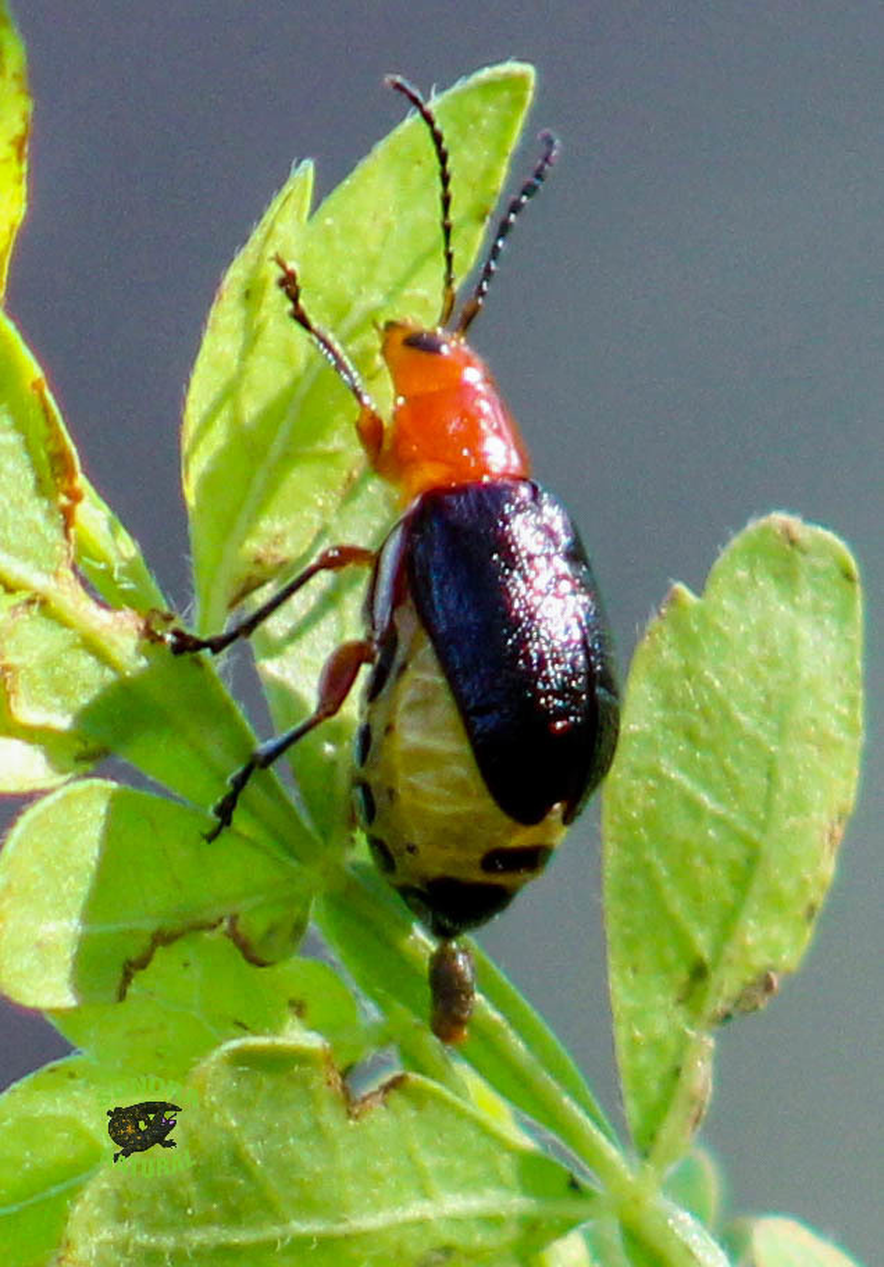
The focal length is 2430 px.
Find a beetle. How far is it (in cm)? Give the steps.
Location: (455, 632)
Endpoints: (399, 77), (462, 1035)
Apparent size = √((462 - 399)² + (1035 - 77)²) = 960 px
Actual size ≈ 1.1 cm
Depth = focal length × actual size / apparent size = 2430 × 1.1 / 960 = 2.8 cm
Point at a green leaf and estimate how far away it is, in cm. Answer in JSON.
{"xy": [726, 805], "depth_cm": 2.5}
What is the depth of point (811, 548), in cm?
2.6
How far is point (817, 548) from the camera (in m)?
0.026
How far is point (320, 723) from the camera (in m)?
0.026
